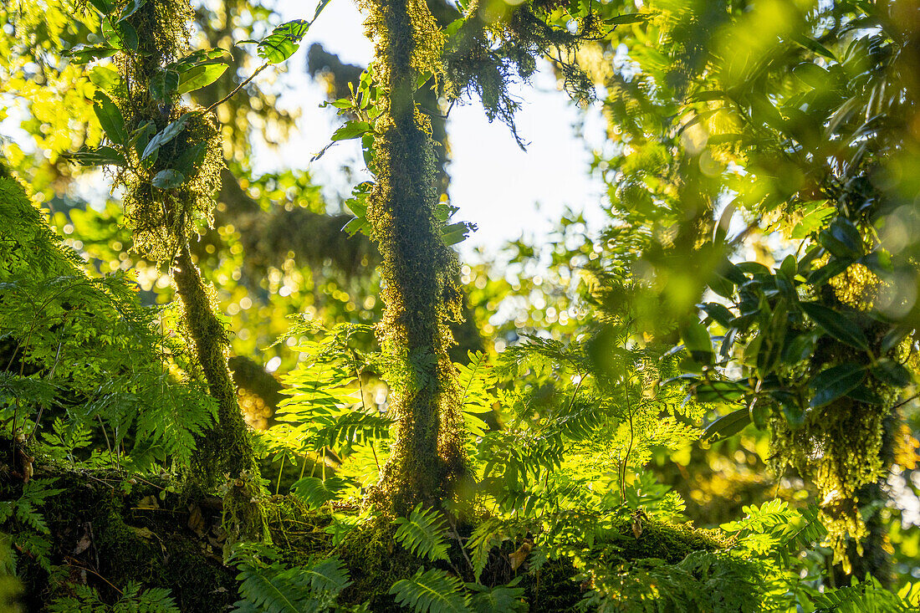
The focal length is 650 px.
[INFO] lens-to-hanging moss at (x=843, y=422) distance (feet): 5.3
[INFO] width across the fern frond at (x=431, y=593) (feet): 0.4
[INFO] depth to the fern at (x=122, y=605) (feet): 5.2
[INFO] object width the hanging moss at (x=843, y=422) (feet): 1.0
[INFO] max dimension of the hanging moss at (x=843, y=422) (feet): 2.4
